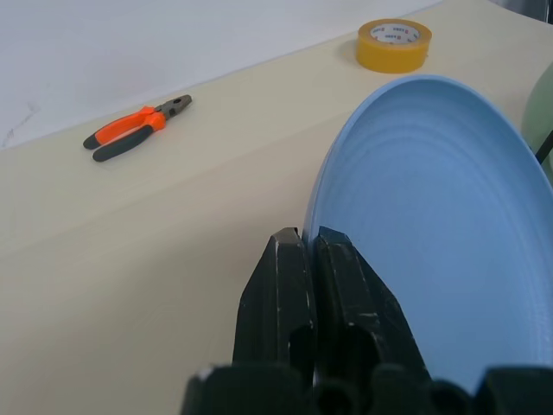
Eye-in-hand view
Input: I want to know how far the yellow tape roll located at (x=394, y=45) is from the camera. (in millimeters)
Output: Looks like 462 mm.
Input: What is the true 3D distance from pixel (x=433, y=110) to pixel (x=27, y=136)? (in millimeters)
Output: That's roughly 462 mm.
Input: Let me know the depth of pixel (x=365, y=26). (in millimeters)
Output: 499 mm or so.
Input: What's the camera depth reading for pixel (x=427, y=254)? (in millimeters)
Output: About 147 mm.
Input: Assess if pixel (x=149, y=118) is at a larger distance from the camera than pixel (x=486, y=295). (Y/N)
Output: Y
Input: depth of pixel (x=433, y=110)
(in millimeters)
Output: About 156 mm.
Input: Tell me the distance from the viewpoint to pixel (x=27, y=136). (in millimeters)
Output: The depth is 414 mm.
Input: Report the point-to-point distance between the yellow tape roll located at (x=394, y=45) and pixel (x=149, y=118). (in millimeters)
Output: About 341 mm, straight-line.
